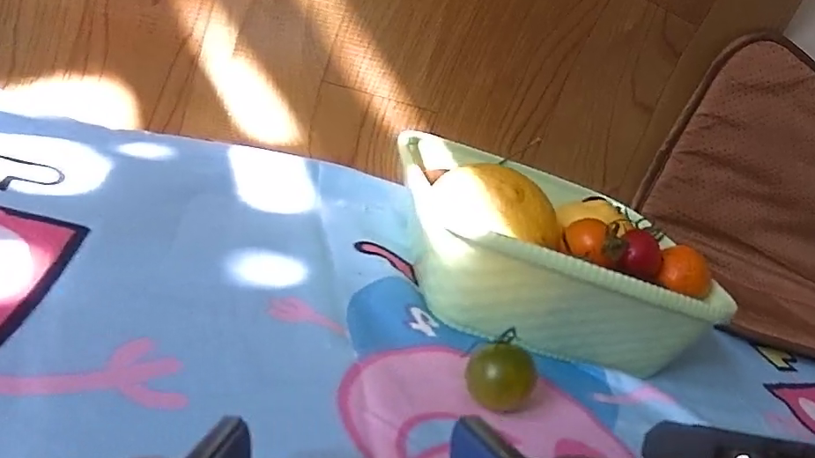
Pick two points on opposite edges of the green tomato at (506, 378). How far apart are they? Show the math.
Physical size ≈ 2.8 cm
Edge pixels: (468, 360), (531, 391)
Size in the image = √((531 − 468)² + (391 − 360)²) = 70 px
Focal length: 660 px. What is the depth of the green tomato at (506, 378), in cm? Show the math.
Depth = focal length × physical size ÷ size in the image = 660 × 2.8 ÷ 70 = 26.4 cm
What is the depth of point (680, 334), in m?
0.289
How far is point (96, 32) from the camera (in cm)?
41.2
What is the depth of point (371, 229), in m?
0.361
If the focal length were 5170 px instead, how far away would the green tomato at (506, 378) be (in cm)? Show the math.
Depth = focal length × physical size ÷ size in the image = 5170 × 2.8 ÷ 70 = 206.8 cm
